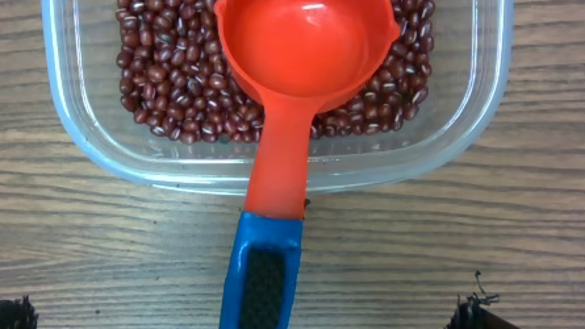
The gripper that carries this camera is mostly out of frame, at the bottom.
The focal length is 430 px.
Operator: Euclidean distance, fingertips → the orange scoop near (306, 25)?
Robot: 12.5 centimeters.
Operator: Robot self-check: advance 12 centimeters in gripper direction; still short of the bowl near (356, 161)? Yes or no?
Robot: No.
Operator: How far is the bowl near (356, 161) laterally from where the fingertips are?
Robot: Right by 4.0 centimeters.
